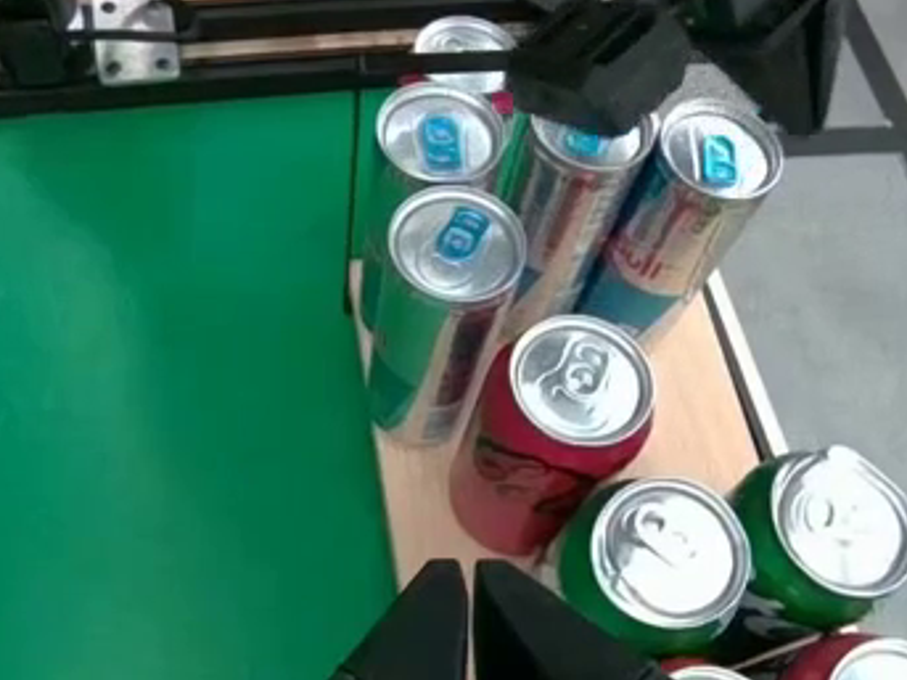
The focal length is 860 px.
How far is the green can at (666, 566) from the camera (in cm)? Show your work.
True size ≈ 5.9 cm
Opposite edges: (583, 508), (733, 613)
Size in the image = √((733 - 583)² + (613 - 508)²) = 183 px
Distance from the camera = focal length · true size / size in the image = 860 · 5.9 / 183 = 27.7 cm
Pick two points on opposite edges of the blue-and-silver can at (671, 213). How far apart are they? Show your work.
True size ≈ 5.1 cm
Opposite edges: (633, 196), (734, 242)
Size in the image = √((734 - 633)² + (242 - 196)²) = 111 px
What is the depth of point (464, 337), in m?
0.338
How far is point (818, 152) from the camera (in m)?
1.677
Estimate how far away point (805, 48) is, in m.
0.299
